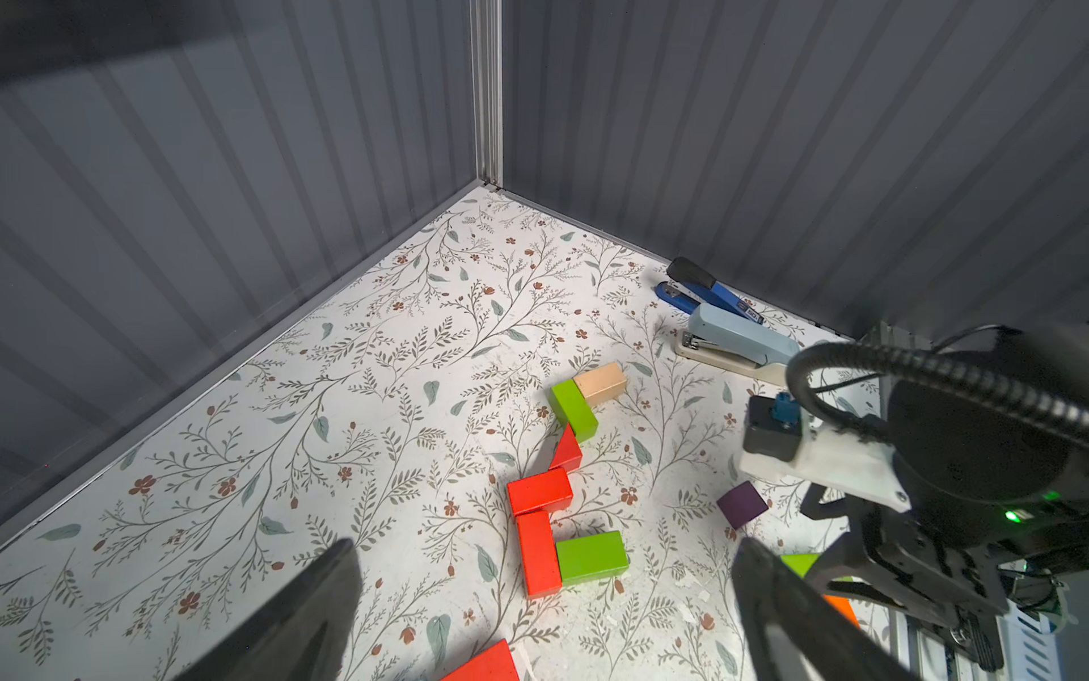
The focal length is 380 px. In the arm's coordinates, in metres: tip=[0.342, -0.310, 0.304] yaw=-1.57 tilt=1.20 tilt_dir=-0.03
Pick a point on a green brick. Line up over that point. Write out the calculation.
Green brick: pixel (565, 395)
Where the gripper would land: (519, 660)
Offset right in the picture ≈ 0.042 m
Offset up in the picture ≈ 0.218 m
Picture right, in the arm's axes = (cos(yaw), sin(yaw)) = (cos(-1.57), sin(-1.57)) = (0.001, -1.000)
Picture up, in the arm's axes = (-sin(yaw), cos(yaw)) = (1.000, 0.001)
Move = offset right * picture right + offset up * picture up = 0.042 * (0.001, -1.000) + 0.218 * (1.000, 0.001) = (0.218, -0.042) m
New position = tip + move = (0.342, -0.310) + (0.218, -0.042) = (0.560, -0.352) m
Length of the move = sqrt(0.218^2 + (-0.042)^2) = 0.222 m
Lined up already (within 0.02 m)? 0.222 >= 0.02, so no
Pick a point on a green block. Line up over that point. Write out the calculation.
Green block: pixel (591, 557)
Where the gripper would land: (519, 660)
Offset right in the picture ≈ 0.059 m
Offset up in the picture ≈ 0.065 m
Picture right, in the arm's axes = (cos(yaw), sin(yaw)) = (cos(-1.57), sin(-1.57)) = (0.001, -1.000)
Picture up, in the arm's axes = (-sin(yaw), cos(yaw)) = (1.000, 0.001)
Move = offset right * picture right + offset up * picture up = 0.059 * (0.001, -1.000) + 0.065 * (1.000, 0.001) = (0.065, -0.059) m
New position = tip + move = (0.342, -0.310) + (0.065, -0.059) = (0.407, -0.369) m
Length of the move = sqrt(0.065^2 + (-0.059)^2) = 0.088 m
Lined up already (within 0.02 m)? 0.088 >= 0.02, so no
